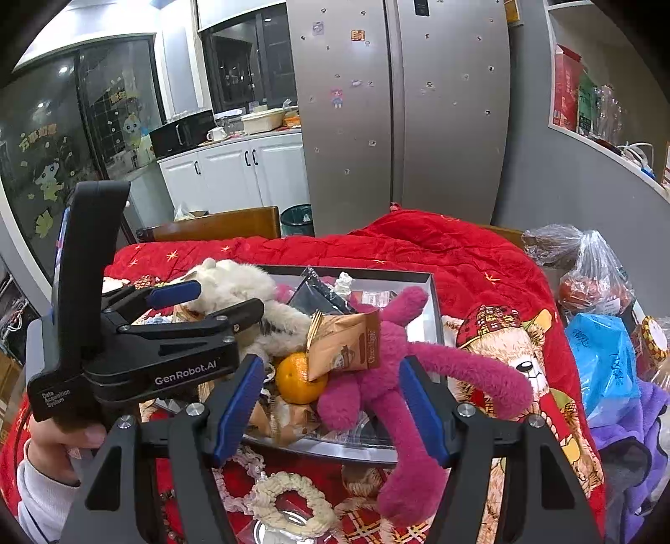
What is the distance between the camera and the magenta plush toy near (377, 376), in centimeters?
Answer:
~18 centimeters
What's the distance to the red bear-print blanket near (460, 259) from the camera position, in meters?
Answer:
~0.34 meters
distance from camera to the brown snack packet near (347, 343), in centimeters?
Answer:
~16 centimeters
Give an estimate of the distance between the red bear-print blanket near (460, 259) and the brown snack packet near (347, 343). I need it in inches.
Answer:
~10 inches
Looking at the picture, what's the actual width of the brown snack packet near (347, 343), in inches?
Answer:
~2 inches
